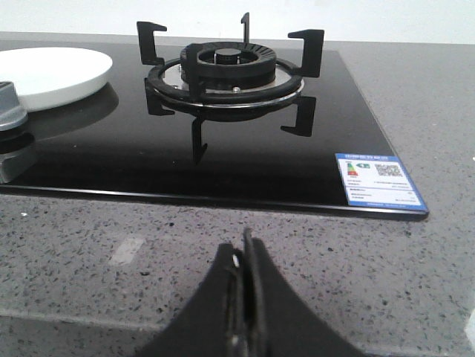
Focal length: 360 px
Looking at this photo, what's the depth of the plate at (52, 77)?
roughly 16.8 inches

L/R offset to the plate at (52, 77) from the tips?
left: 8.5 inches

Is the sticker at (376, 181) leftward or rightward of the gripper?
right

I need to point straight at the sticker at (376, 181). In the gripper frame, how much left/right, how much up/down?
right: 3.6 inches, down: 0.9 inches

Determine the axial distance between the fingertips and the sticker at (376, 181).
roughly 5.2 inches

